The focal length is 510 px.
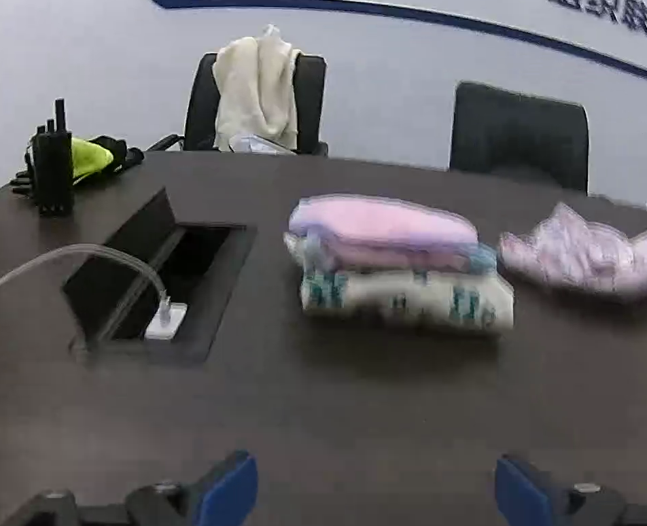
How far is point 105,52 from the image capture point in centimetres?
234.8

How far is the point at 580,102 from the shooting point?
94.31 inches

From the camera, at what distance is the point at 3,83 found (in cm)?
229.9

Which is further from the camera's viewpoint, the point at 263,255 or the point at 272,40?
the point at 272,40

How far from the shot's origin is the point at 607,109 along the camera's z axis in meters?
2.396

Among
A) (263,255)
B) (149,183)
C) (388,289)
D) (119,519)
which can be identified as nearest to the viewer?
(119,519)

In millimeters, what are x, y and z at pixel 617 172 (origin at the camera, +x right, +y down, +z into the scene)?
(1652, -581, 2526)

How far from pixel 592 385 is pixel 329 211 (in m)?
0.268

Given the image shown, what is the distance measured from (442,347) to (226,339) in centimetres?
17.6

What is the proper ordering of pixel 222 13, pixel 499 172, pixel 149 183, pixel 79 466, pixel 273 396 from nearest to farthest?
pixel 79 466 < pixel 273 396 < pixel 149 183 < pixel 499 172 < pixel 222 13

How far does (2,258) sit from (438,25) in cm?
232.9

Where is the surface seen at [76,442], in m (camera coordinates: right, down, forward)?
(-0.159, 0.106, 0.278)

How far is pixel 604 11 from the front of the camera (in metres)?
2.173

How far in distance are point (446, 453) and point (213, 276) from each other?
297mm

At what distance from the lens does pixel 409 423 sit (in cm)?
31.8

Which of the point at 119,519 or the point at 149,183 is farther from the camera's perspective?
the point at 149,183

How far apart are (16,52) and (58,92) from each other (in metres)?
0.378

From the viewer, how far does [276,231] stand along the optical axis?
2.039 ft

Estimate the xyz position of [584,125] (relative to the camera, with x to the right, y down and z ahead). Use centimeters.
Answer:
(87.4, -50.7, 153.8)

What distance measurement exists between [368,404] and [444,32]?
7.899 feet

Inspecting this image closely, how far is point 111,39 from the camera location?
2320 mm

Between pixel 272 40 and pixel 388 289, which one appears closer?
pixel 388 289

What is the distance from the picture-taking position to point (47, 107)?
2.429 m
